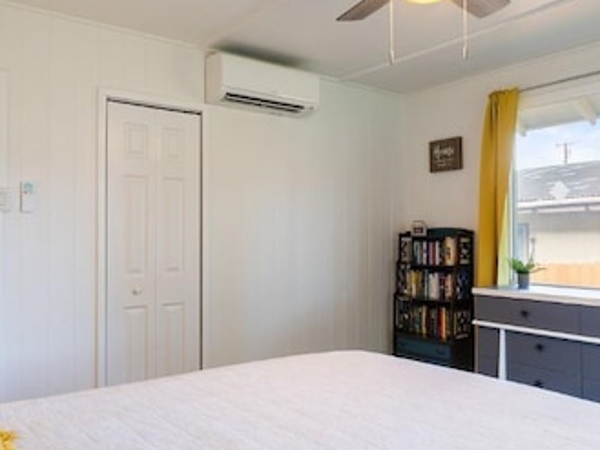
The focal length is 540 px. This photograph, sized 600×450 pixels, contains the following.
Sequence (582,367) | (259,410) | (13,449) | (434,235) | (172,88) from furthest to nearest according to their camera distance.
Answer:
(434,235), (172,88), (582,367), (259,410), (13,449)

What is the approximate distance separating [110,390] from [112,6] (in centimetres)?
217

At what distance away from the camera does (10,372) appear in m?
2.94

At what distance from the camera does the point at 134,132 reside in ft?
11.2

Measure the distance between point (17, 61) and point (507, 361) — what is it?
338cm

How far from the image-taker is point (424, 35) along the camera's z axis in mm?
3359

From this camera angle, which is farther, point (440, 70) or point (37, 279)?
point (440, 70)

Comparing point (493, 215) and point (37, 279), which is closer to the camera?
point (37, 279)

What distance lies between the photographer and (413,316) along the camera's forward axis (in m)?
4.24

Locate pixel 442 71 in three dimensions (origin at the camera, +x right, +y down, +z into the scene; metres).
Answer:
(1.07, -1.15, 4.08)

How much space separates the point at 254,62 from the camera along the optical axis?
3.61 meters

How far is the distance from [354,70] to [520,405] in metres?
3.02

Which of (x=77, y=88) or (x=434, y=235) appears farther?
(x=434, y=235)

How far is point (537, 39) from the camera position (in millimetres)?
3388

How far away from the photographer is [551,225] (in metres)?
3.77

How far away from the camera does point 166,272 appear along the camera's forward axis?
3537 millimetres

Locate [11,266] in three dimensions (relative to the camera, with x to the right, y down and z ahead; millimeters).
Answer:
(-1579, 233, 2980)

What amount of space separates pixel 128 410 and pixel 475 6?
2.07m

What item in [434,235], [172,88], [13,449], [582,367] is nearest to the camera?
[13,449]

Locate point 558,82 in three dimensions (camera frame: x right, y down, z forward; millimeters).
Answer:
(1739, -951, 3643)

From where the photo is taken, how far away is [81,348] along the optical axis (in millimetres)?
3186

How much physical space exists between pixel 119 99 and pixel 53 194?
2.32 feet

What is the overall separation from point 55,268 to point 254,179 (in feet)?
4.77
